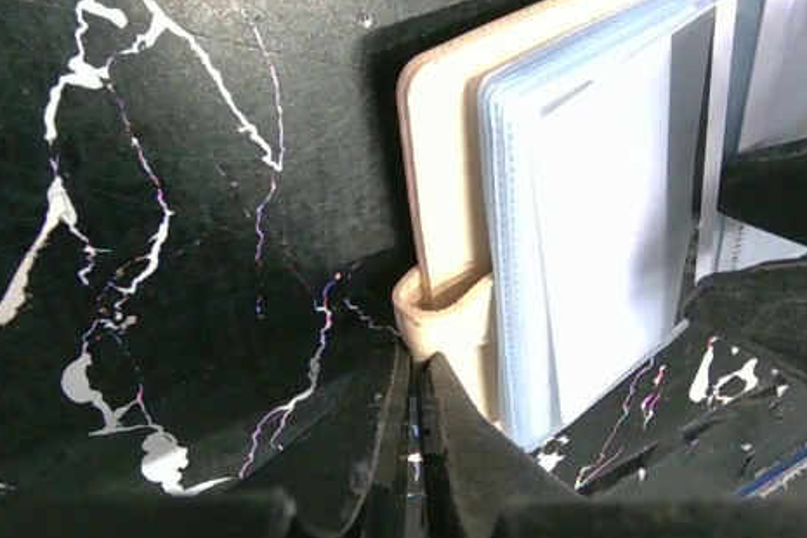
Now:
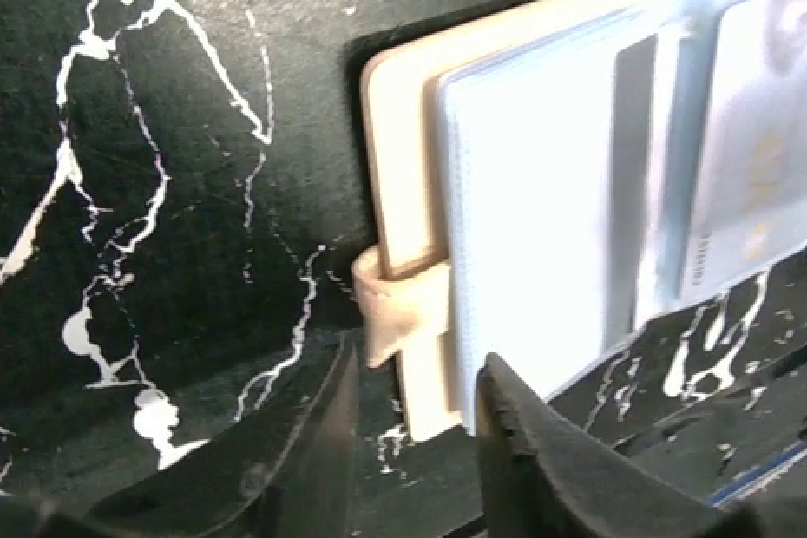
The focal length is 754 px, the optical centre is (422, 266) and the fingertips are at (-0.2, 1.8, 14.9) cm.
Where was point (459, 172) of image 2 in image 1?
[503, 180]
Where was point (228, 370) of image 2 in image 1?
[240, 408]
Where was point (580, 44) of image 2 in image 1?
[629, 31]
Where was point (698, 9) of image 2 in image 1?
out of view
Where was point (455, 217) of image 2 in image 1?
[499, 228]
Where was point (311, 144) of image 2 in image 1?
[325, 168]
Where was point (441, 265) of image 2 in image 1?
[483, 280]
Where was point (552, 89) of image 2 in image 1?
[602, 82]
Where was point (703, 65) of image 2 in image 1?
[749, 42]
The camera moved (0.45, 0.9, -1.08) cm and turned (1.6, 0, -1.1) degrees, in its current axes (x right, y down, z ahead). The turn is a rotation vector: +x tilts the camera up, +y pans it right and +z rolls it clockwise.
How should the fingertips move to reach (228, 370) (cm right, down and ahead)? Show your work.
Same point in image 1: (240, 408)
Lens distortion: small
Corrected for the turn = (240, 408) rotated by (-1.6, 0, 1.1) degrees = (236, 426)
Parallax in y = 426 − 370 = 56 px
Pixels from centre = 426 − 266 = 160 px
Depth = (focal length × move down − pixels from centre × move ahead) ÷ parallax = (754 × 0.9 − 160 × (-1.08)) ÷ 56 = (678.6 − (-172.8)) ÷ 56 = 851.4 ÷ 56 = 15.2 cm
Right of the camera = (x − centre x) × depth ÷ focal length = (228 − 422) × 15.2 ÷ 754 = -3.9 cm
Down from the camera = (y − centre y) × depth ÷ focal length = (370 − 266) × 15.2 ÷ 754 = 2.1 cm
From the fingertips = (right, down, depth) − fingertips = (-3.9, 2.1, 15.2) − (-0.2, 1.8, 14.9) = (-3.7, 0.3, 0.3) cm
Between the fingers? maybe
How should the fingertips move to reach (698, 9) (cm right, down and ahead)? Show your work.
Same point in image 1: out of view, so can't triangulate
Estimated depth ≈ 15.8 cm
Right of the camera = (x − centre x) × depth ÷ focal length = (698 − 422) × 15.8 ÷ 754 = 5.8 cm
Down from the camera = (y − centre y) × depth ÷ focal length = (9 − 266) × 15.8 ÷ 754 = -5.4 cm
From the fingertips = (right, down, depth) − fingertips = (5.8, -5.4, 15.8) − (-0.2, 1.8, 14.9) = (6.0, -7.2, 0.9) cm
Between the fingers? no
